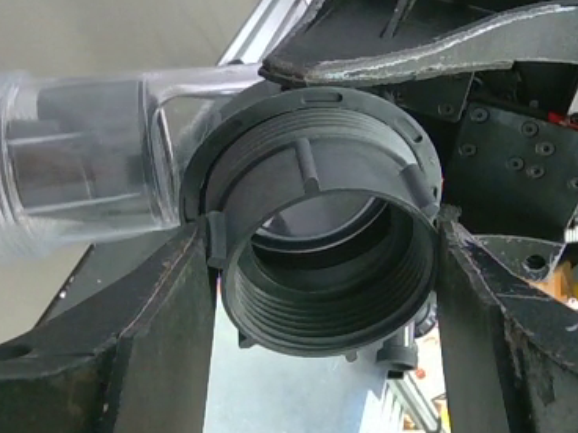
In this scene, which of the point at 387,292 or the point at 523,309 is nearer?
the point at 523,309

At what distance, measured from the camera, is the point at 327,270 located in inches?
6.55

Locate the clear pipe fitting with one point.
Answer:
(65, 165)

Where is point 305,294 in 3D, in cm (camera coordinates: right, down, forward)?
(0.4, 2.0, 16.1)

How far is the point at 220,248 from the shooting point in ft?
0.442

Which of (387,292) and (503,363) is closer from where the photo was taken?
(503,363)

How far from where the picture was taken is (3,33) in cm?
42.8

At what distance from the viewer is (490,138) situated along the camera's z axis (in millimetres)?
220

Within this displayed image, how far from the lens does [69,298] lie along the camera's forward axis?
1.492ft

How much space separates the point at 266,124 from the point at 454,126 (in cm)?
10.6

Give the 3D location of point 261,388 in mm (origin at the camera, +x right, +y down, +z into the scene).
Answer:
(-27, 171, 636)

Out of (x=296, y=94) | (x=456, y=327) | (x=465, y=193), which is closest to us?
(x=456, y=327)

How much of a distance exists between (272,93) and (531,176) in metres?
0.120

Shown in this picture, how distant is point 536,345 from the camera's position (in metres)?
0.076

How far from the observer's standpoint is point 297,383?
69.2 centimetres

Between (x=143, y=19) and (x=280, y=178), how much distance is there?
471 mm

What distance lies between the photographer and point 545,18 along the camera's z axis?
0.550 feet

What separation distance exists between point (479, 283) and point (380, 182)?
0.036 metres

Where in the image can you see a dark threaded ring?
(319, 145)
